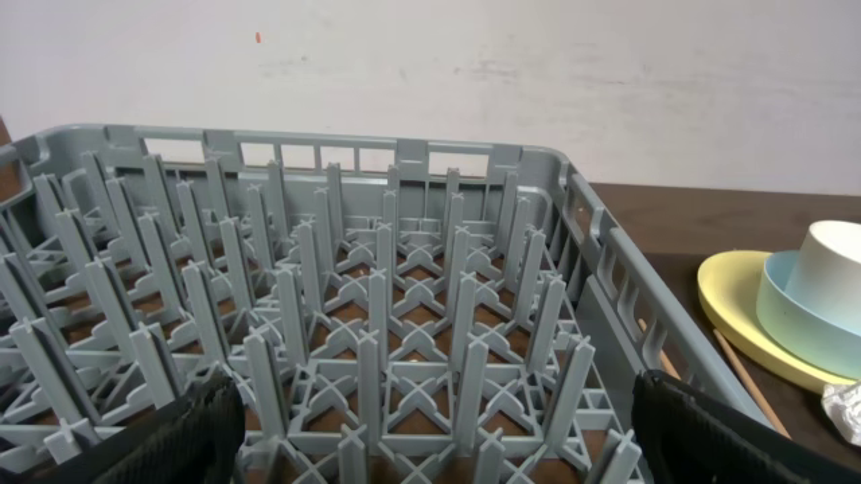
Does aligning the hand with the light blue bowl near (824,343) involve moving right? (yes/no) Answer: Yes.
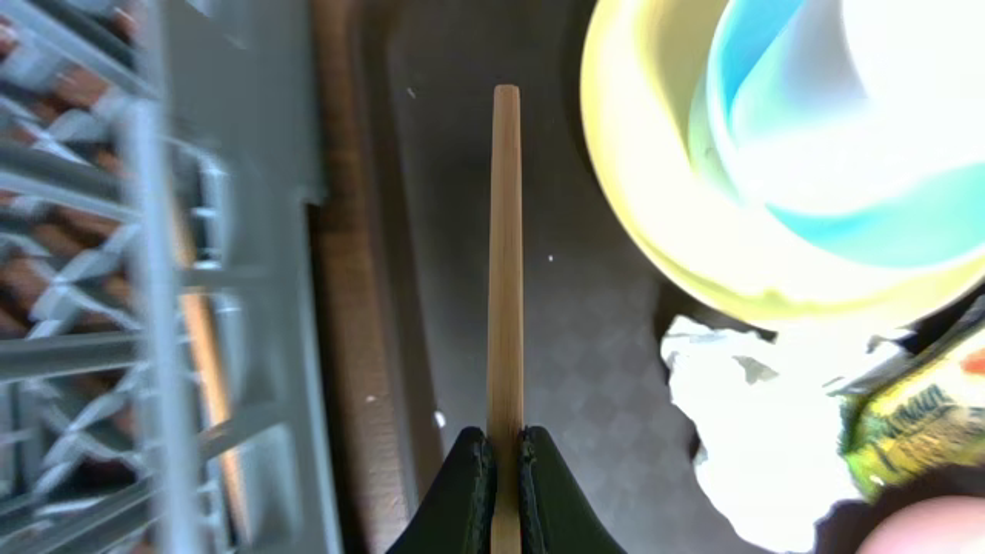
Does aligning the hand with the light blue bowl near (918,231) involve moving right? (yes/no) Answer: Yes.
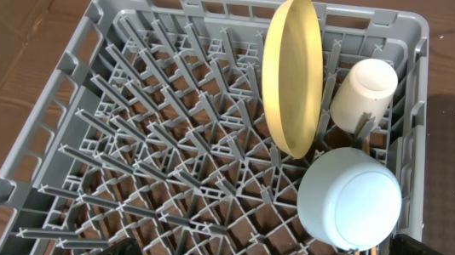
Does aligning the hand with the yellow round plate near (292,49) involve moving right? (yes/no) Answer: Yes.
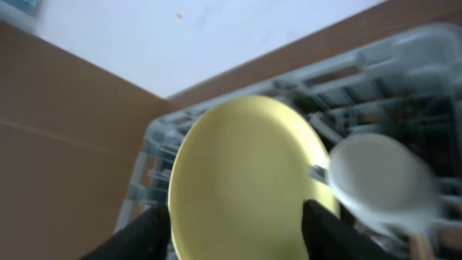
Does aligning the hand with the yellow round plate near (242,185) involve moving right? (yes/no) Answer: Yes.
